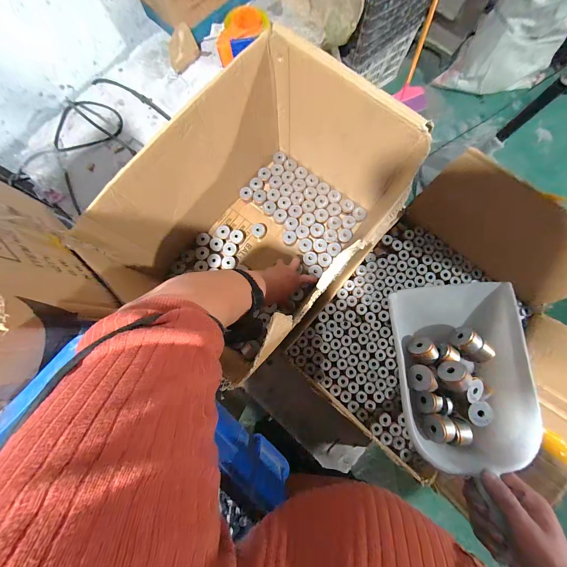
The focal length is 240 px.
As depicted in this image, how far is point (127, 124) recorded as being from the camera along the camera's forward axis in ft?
2.310

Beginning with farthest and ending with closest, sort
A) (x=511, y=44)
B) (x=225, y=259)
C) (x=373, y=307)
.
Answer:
(x=511, y=44) → (x=225, y=259) → (x=373, y=307)

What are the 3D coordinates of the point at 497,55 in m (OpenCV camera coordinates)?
(1.150, -1.227, 1.312)

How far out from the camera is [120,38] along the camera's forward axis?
746mm

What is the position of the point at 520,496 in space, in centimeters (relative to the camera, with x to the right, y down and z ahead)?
(28.5, 25.6, 29.3)

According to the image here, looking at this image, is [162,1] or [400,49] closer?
[162,1]

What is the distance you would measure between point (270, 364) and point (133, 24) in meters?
1.084

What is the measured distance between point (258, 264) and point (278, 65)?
1.311ft

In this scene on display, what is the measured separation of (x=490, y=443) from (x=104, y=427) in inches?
18.41

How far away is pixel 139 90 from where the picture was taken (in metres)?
0.726

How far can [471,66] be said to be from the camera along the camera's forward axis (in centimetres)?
137.3

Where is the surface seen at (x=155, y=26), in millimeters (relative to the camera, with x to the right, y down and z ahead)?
(-406, -817, 775)

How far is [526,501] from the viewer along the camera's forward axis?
0.936 feet

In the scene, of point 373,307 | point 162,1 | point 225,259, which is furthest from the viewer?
point 162,1

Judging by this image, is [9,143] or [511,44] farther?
[511,44]

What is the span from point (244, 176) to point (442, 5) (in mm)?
1609

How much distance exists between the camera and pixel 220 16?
0.729 m

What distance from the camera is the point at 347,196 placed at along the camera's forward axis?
0.631 meters

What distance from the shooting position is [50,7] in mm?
631

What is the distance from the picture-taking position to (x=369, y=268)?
52.8 cm

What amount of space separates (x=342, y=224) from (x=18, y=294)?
0.579 meters

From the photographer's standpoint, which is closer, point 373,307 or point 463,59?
point 373,307

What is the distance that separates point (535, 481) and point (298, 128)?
77.9 cm
